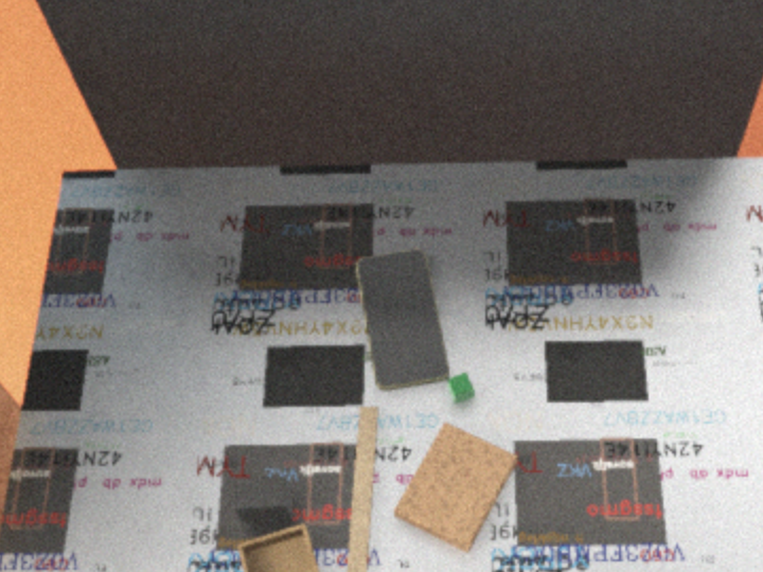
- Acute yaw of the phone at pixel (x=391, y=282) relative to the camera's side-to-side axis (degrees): 82
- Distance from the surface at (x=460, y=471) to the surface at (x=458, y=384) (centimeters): 8.6
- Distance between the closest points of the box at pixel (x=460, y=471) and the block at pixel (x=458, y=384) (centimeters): 2.6
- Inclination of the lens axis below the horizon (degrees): 58
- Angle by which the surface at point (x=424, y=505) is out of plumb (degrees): 90
